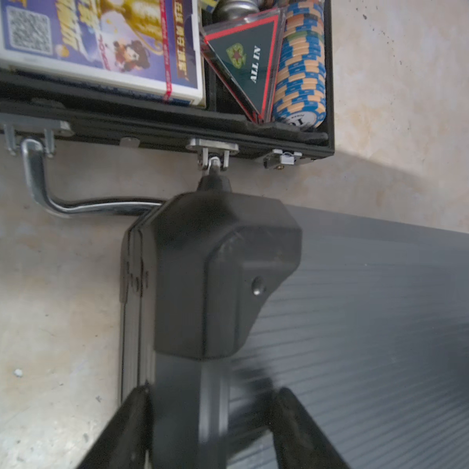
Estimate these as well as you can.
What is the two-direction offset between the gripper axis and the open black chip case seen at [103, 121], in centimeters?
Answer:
4.5 centimeters left, then 7.9 centimeters up.
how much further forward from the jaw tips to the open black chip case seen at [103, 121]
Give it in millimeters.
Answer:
73 millimeters.
